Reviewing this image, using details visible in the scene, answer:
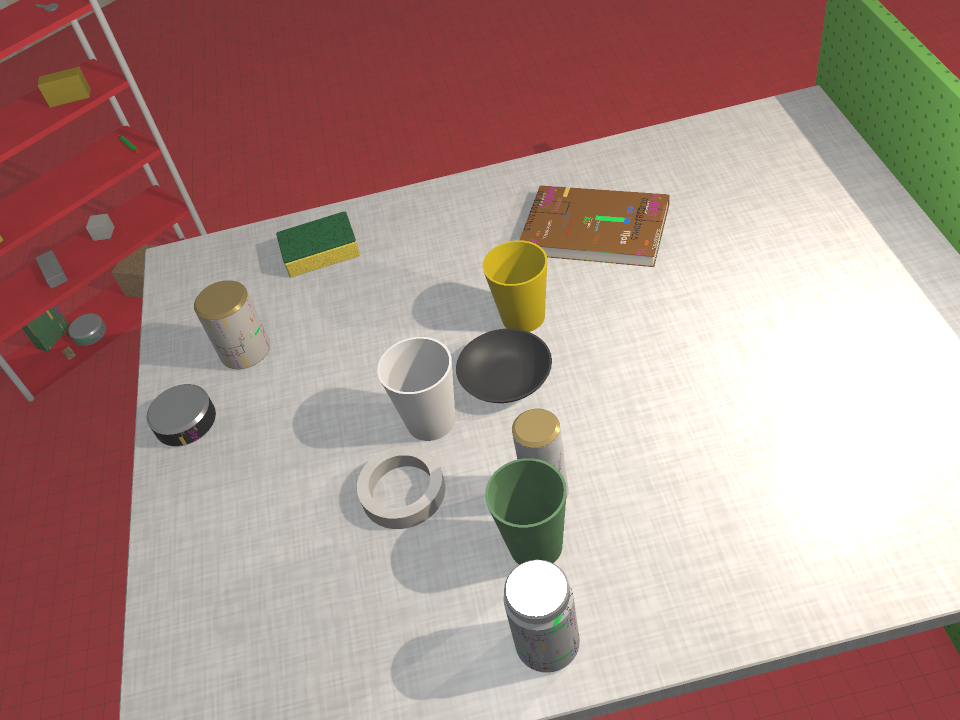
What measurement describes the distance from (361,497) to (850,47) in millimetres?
1001

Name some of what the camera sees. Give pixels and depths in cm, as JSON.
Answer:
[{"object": "cup", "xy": [515, 269], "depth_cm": 131.4}, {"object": "book", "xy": [597, 224], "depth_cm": 141.0}]

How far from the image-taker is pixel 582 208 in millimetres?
1438

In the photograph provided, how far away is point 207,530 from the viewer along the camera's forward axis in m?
1.175

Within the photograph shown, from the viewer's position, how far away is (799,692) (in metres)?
1.593

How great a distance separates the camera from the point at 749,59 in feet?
9.212

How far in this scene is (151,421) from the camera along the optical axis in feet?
4.132

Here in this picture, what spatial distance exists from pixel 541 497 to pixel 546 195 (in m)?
0.568

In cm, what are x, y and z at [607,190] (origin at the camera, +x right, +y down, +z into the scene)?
(19.4, -25.8, 145.7)

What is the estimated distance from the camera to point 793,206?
1406 millimetres

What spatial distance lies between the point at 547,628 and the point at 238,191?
6.919 feet

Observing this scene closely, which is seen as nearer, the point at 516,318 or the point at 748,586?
the point at 748,586

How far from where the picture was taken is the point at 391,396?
1151mm

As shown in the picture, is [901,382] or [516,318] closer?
[901,382]

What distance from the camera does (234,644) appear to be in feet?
3.504

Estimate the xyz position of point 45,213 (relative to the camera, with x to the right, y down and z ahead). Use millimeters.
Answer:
(-975, -329, 2144)

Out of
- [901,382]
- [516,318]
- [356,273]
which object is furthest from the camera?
[356,273]

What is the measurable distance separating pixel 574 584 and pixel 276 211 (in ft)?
6.077
